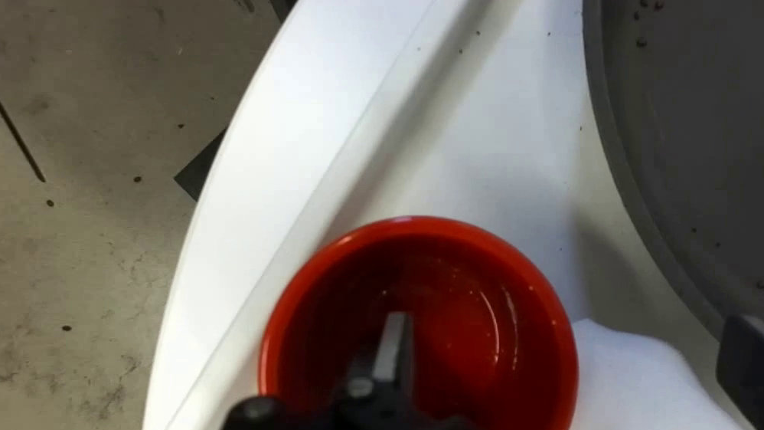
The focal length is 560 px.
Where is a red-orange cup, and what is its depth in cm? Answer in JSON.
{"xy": [425, 267], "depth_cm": 20.9}
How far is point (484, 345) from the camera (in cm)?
21.5
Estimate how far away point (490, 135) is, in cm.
24.6
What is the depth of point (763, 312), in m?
0.247
